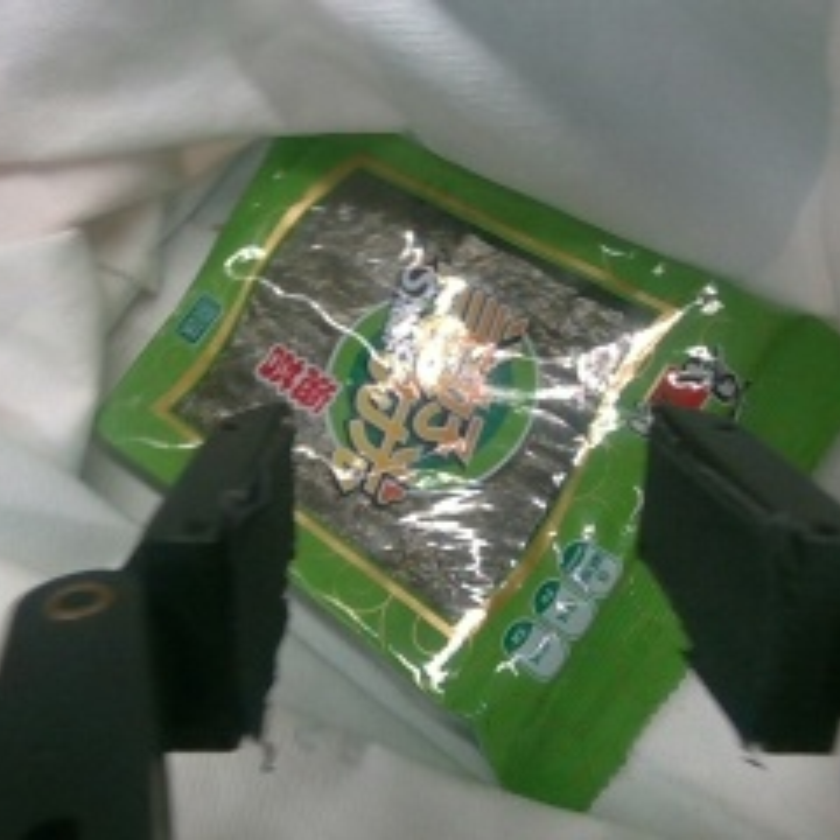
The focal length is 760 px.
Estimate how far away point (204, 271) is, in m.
0.195
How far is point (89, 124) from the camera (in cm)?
17.3
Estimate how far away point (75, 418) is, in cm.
18.1
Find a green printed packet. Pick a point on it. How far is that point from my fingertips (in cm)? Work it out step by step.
Where the fingertips would meet: pixel (464, 477), depth ≈ 11.2 cm
Green printed packet: pixel (470, 334), depth ≈ 17.4 cm
Forward = object depth - fingertip depth = 17.4 - 11.2 = 6.2 cm
Right of the fingertips ≈ 0.6 cm
Down from the fingertips ≈ -2.8 cm
Distance = sqrt(forward^2 + right^2 + down^2) = sqrt(6.2^2 + 0.6^2 + (-2.8)^2) = 6.8 cm
